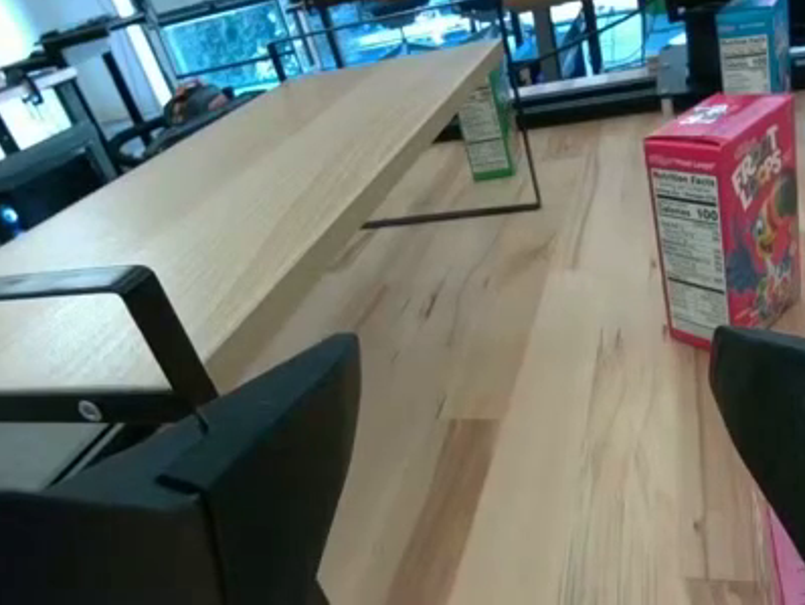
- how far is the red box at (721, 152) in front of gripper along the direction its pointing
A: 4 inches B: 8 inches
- B: 8 inches
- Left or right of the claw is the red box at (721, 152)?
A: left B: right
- B: right
